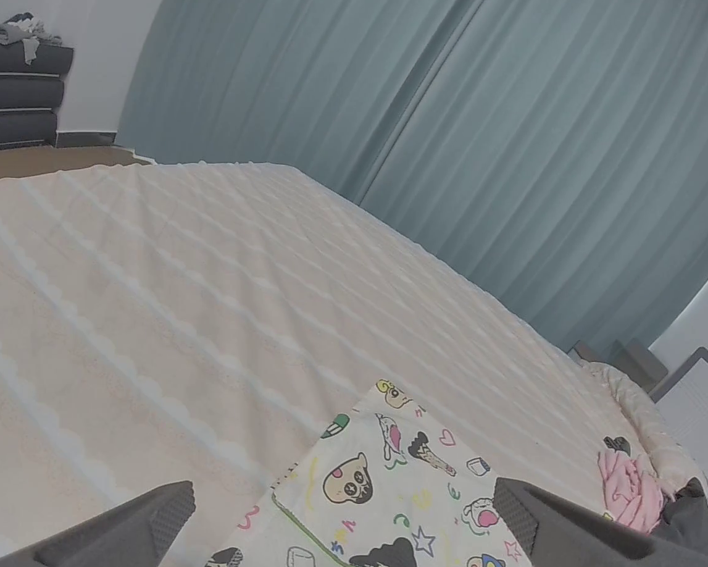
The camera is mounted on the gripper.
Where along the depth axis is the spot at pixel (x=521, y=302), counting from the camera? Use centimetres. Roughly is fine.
~143 centimetres.
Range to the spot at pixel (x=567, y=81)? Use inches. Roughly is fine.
~44 inches.
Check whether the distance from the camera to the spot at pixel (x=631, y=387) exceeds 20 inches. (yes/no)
Yes.
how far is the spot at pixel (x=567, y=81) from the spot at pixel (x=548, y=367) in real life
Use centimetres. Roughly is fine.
~120 centimetres.
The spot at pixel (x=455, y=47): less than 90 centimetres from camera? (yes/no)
No.
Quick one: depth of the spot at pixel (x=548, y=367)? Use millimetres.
~827 millimetres.
